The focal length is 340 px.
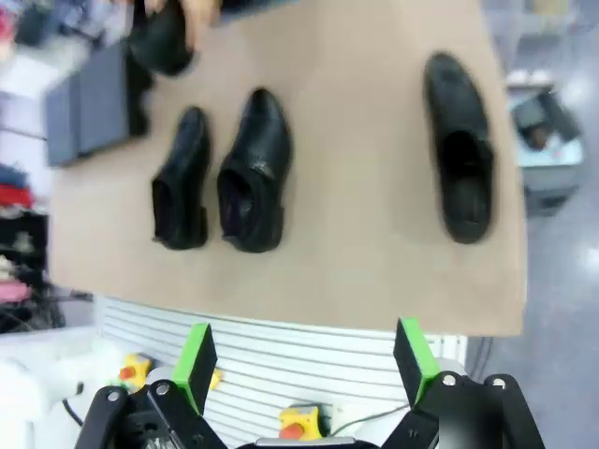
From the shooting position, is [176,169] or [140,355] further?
[140,355]

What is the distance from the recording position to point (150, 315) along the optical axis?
2.765 ft

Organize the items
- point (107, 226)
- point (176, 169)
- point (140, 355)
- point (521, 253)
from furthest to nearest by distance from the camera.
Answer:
point (140, 355)
point (107, 226)
point (176, 169)
point (521, 253)

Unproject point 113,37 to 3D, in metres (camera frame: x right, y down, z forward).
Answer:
(-1.663, -1.718, 2.380)

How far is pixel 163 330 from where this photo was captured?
2.689ft

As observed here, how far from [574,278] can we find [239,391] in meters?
1.274

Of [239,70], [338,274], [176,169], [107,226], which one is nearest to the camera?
[338,274]

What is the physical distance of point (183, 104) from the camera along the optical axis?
0.646 metres

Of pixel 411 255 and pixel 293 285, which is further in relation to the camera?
pixel 293 285

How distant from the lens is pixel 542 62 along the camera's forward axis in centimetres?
109.7

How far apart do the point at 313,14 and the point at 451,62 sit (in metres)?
0.278

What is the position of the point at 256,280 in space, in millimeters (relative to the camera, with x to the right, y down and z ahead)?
(-69, 83, 550)

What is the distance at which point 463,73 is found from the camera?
39.5 cm

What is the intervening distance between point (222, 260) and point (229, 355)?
279 mm

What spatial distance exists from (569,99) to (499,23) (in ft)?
1.456

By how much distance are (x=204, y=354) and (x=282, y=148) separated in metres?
0.424

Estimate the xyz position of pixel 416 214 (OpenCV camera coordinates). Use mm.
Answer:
(163, -21, 452)

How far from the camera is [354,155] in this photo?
49.3 cm

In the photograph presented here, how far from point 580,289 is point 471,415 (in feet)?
4.679

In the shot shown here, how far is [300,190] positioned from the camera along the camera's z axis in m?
0.525

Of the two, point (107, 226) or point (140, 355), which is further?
point (140, 355)

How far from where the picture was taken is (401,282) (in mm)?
456

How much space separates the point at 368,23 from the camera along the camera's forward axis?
489 millimetres
